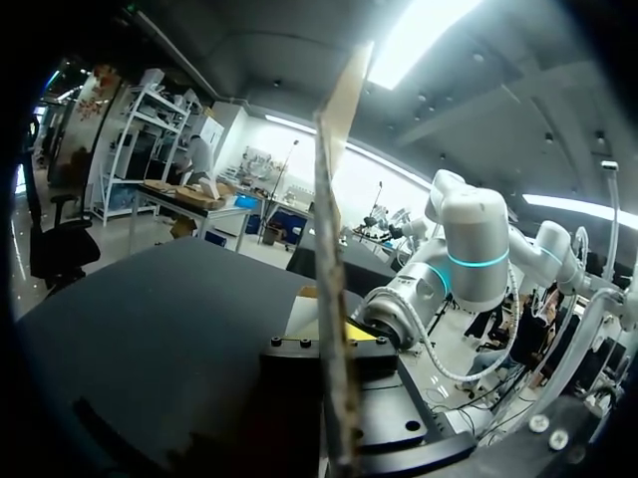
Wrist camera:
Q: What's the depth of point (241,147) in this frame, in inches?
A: Measured from the camera, point (241,147) is 163 inches away.
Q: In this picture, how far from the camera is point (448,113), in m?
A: The range from the camera to point (448,113) is 2.09 metres.
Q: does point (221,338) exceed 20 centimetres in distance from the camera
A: yep
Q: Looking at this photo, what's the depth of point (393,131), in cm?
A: The distance from the camera to point (393,131) is 393 centimetres.
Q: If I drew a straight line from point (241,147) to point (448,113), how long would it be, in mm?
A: Between point (241,147) and point (448,113), the distance is 4193 millimetres.
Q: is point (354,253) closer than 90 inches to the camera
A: yep
